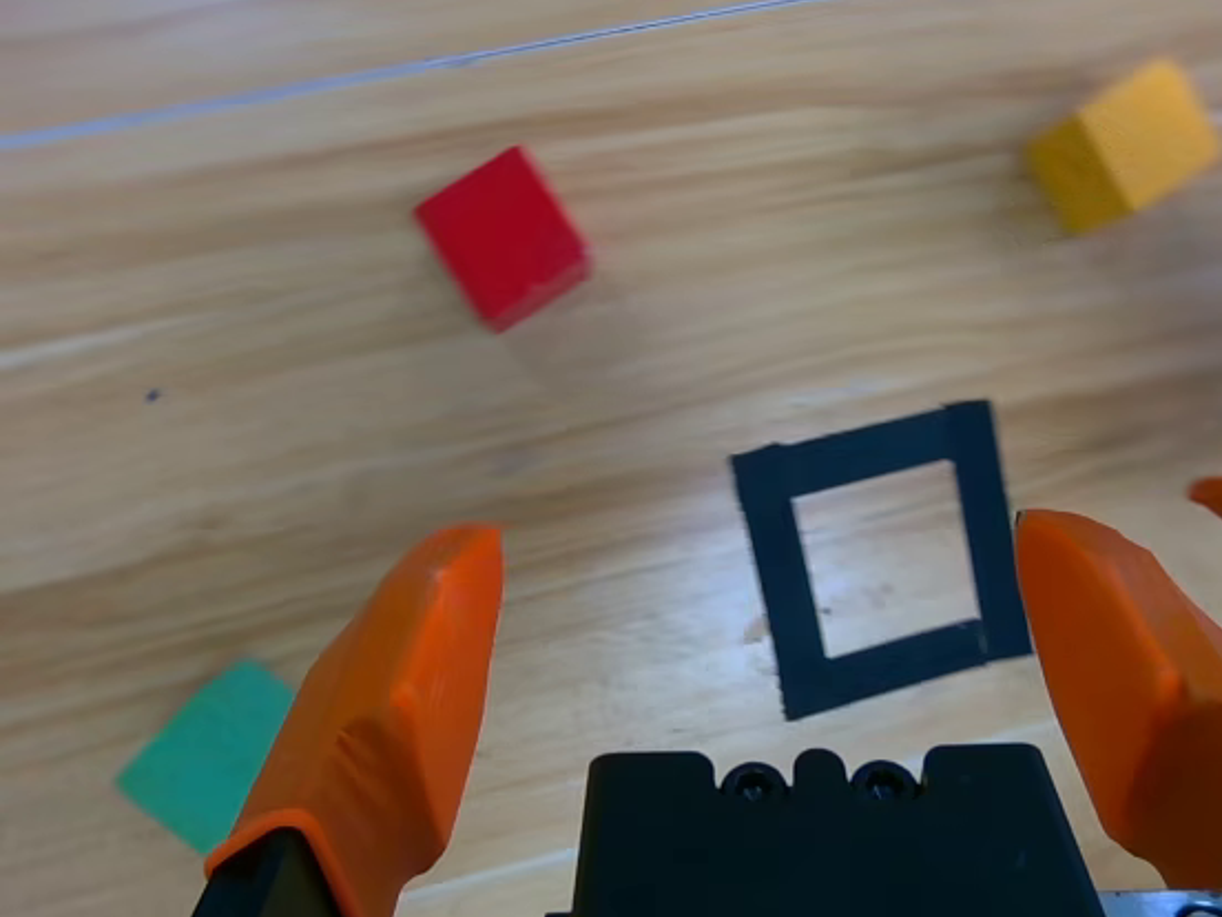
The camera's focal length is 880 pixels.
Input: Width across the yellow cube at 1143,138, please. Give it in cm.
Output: 3.9 cm.
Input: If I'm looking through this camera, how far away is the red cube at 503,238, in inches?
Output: 10.4 in.
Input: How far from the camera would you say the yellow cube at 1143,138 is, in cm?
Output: 28.5 cm.
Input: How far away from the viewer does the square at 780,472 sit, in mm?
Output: 322 mm.
